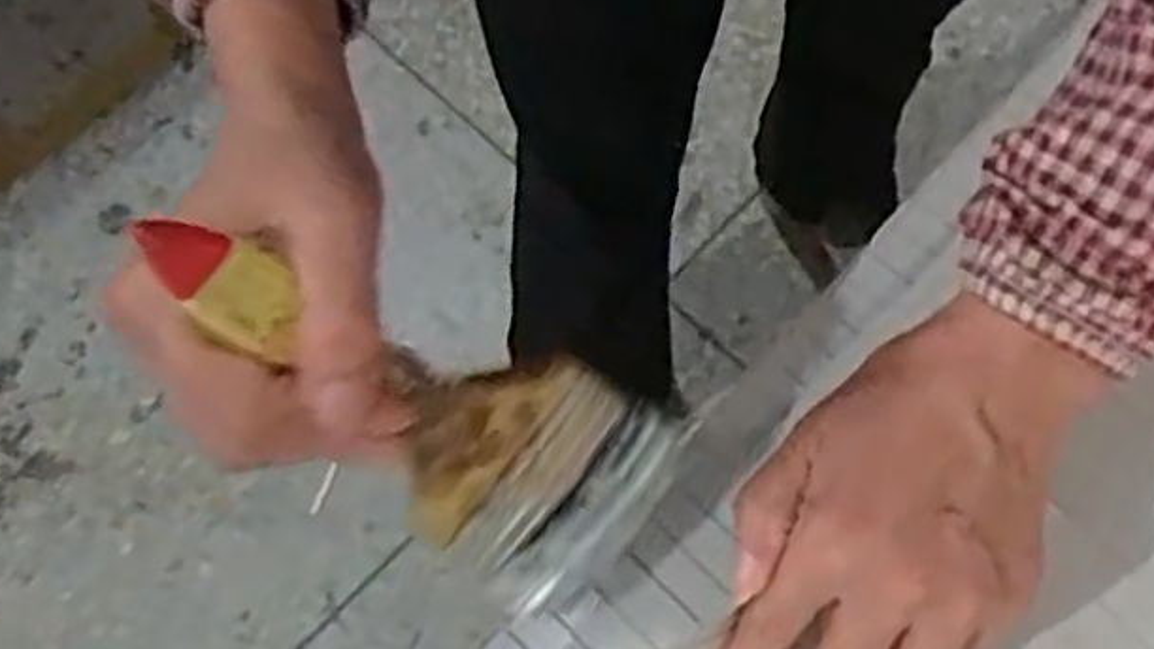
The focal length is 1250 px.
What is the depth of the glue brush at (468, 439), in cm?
35.6
